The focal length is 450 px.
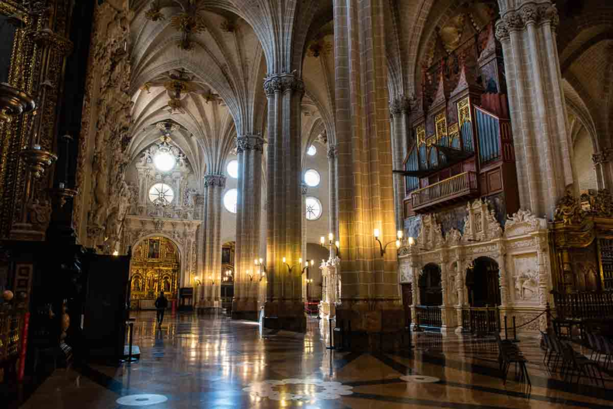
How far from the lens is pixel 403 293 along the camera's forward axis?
21.6m

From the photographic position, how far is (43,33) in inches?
353

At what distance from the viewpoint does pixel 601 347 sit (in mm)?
7895

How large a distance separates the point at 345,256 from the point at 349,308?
4.33 ft

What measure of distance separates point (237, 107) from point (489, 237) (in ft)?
62.2

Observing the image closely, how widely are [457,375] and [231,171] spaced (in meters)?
39.0

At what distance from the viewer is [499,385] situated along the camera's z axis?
6344 mm

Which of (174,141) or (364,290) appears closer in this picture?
(364,290)

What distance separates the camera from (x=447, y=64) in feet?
71.8

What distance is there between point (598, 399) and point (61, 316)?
8.25m

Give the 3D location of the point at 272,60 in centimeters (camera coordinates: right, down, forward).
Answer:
(-159, -676, 2133)

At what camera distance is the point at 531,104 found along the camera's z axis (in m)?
15.1

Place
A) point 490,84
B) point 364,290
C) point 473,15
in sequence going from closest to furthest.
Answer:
point 364,290, point 490,84, point 473,15

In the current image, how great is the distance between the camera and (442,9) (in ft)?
73.3

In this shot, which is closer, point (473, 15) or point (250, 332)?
point (250, 332)

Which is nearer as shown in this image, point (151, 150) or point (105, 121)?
point (105, 121)

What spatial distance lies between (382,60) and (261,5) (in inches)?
455

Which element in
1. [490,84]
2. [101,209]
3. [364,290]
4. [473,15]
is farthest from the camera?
[473,15]

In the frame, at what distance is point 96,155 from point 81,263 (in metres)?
4.69

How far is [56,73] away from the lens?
9.42m

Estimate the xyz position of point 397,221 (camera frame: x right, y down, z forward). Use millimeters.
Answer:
(4486, 838, 22312)

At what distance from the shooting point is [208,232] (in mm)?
38406

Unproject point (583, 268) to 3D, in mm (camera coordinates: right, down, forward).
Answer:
(8523, 1963, 13977)
